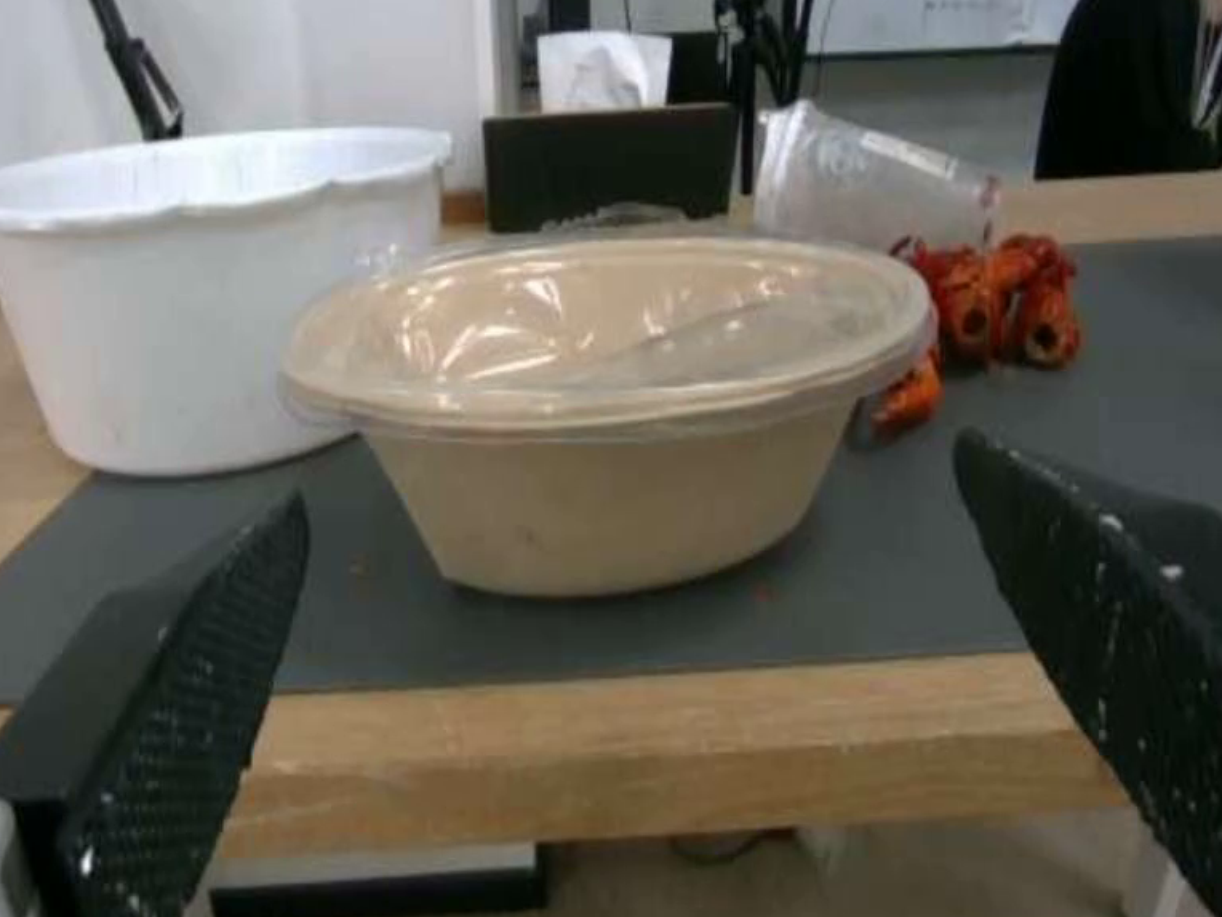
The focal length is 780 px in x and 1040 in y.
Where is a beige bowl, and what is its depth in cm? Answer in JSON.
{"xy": [611, 412], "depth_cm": 18.4}
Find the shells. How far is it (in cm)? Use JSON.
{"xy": [992, 306], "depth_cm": 37.7}
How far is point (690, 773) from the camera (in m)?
0.196
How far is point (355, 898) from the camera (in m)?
1.098
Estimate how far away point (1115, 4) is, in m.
1.645
